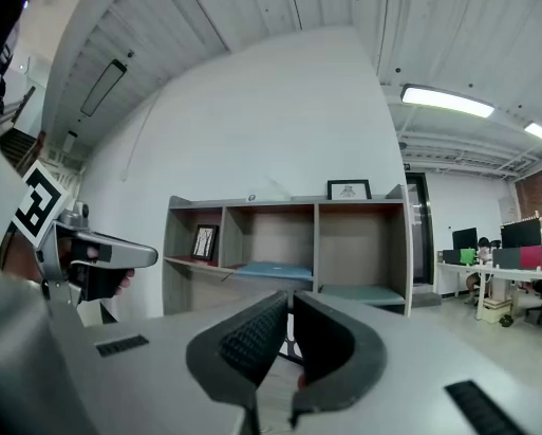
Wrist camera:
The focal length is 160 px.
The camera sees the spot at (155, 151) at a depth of 1050 mm.
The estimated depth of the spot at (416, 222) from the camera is 2428 mm.
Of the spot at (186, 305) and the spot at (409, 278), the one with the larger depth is the spot at (186, 305).
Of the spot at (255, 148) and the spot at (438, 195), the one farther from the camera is the spot at (438, 195).
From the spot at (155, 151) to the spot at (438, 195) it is 4446 mm.
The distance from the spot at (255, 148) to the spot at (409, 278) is 761 mm.
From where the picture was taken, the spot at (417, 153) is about 2196 mm away.
